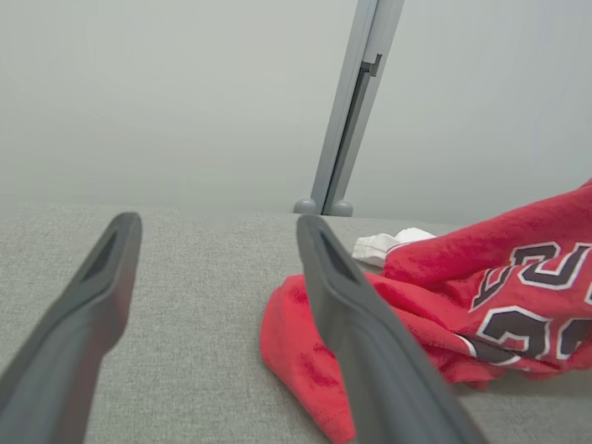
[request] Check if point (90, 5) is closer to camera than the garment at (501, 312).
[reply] No.
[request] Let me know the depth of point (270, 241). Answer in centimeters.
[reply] 38.2
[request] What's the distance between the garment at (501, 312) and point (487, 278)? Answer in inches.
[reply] 1.5
